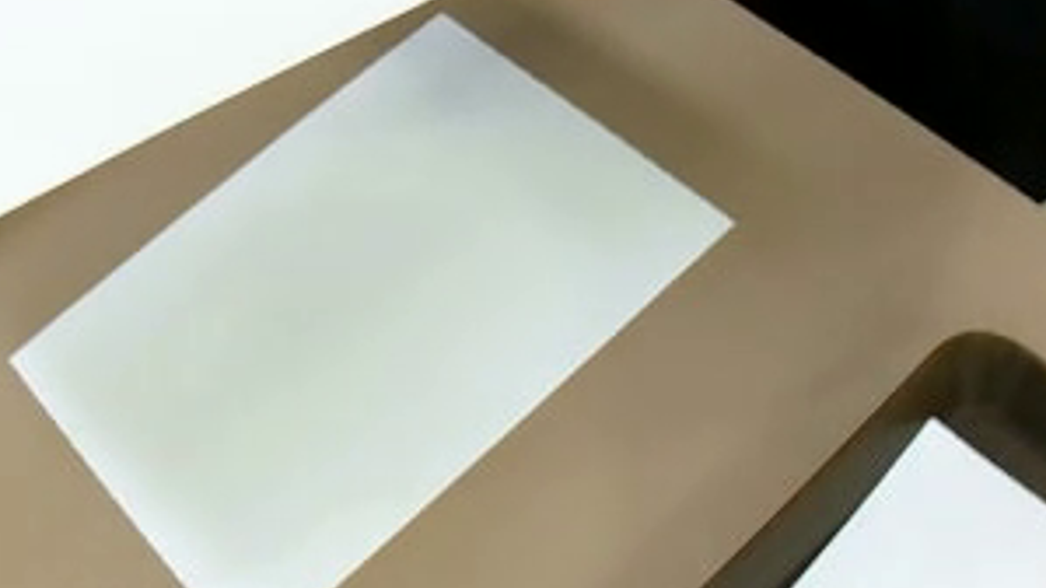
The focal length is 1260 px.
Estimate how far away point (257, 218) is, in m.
0.624
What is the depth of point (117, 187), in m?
0.650
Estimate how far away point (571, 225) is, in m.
0.594
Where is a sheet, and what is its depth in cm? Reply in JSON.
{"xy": [386, 288], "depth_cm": 59.1}
